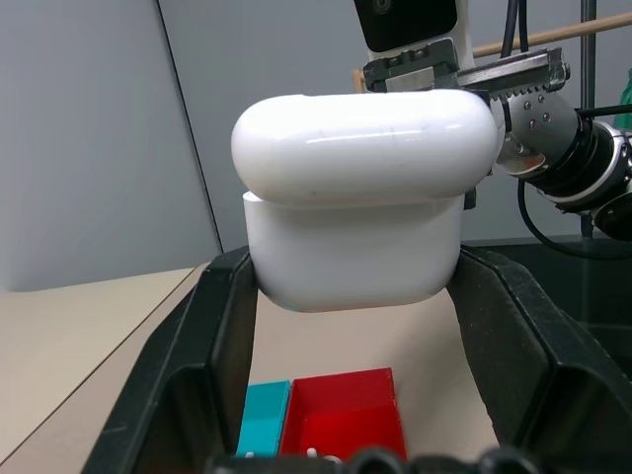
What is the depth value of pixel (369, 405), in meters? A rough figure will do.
roughly 0.28 m
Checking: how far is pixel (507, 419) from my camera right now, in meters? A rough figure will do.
roughly 0.07 m
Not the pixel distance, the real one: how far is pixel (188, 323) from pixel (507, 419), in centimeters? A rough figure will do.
roughly 6 cm
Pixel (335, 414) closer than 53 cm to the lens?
yes
